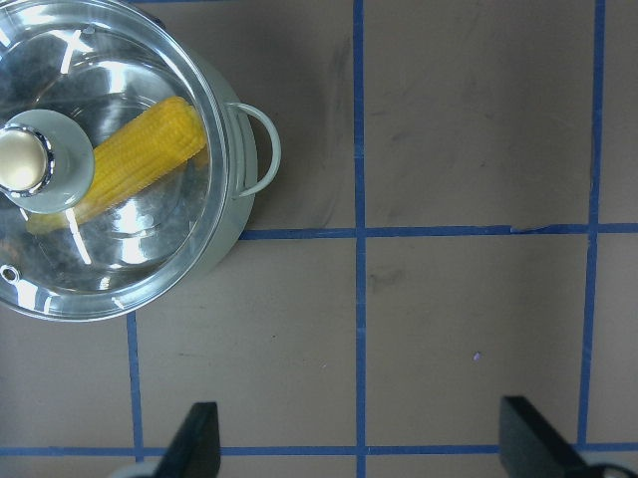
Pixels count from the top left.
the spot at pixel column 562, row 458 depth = 4.3 inches
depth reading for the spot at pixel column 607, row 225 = 18.4 inches
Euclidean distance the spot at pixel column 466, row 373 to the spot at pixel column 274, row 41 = 15.5 inches
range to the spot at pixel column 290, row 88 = 18.1 inches
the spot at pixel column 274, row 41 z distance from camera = 17.9 inches
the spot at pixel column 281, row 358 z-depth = 19.3 inches
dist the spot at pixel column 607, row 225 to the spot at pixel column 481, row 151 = 5.9 inches
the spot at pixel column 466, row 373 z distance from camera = 19.2 inches
